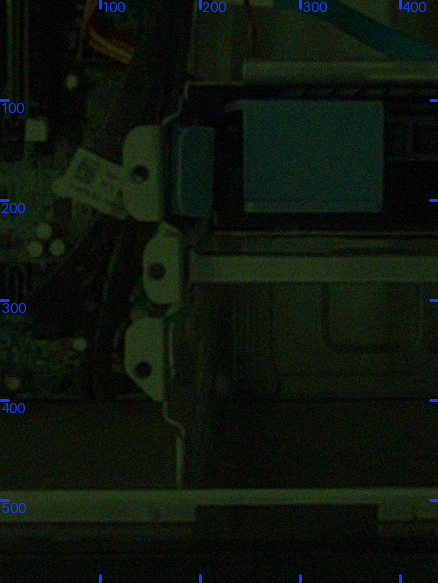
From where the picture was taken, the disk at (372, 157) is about 161 mm away.
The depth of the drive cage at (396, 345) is 320 mm.
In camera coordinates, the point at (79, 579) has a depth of 157 mm.
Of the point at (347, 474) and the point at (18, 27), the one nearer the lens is the point at (347, 474).
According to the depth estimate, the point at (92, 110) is 300 mm from the camera.
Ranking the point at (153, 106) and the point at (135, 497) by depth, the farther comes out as the point at (153, 106).
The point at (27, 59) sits 282 mm from the camera.
